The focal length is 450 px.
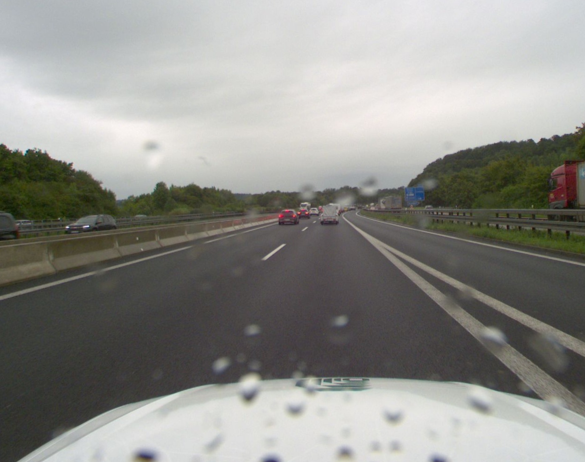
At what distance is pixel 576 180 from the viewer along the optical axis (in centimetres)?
2503

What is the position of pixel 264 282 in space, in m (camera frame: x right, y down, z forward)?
(-0.55, 1.05, 9.66)

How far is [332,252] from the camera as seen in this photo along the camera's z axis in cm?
1562

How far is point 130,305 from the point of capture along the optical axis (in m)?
7.68

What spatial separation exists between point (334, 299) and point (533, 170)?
61.7 m

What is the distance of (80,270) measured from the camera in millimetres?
12133

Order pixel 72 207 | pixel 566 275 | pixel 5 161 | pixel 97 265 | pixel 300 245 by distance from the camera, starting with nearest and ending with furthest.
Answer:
pixel 566 275
pixel 97 265
pixel 300 245
pixel 5 161
pixel 72 207

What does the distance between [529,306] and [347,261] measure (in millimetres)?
6553

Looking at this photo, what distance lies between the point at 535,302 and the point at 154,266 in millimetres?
9523

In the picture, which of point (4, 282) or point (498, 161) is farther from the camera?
point (498, 161)

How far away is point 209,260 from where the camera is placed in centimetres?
1420

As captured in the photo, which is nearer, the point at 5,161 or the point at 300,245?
the point at 300,245

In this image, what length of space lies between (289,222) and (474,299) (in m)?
36.0

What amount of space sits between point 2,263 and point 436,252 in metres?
11.8

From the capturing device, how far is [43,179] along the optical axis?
82.9 metres

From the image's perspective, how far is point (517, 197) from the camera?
193ft

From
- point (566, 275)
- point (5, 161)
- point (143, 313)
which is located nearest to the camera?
point (143, 313)

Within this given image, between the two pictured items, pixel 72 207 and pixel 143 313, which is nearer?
pixel 143 313

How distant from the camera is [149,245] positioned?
17654 millimetres

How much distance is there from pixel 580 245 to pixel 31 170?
8657cm

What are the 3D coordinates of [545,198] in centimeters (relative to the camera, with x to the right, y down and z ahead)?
(3075, -393, 5232)

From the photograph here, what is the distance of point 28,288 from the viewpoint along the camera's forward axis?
971 cm

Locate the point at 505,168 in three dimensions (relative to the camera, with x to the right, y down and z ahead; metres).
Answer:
(32.37, -9.26, 65.36)
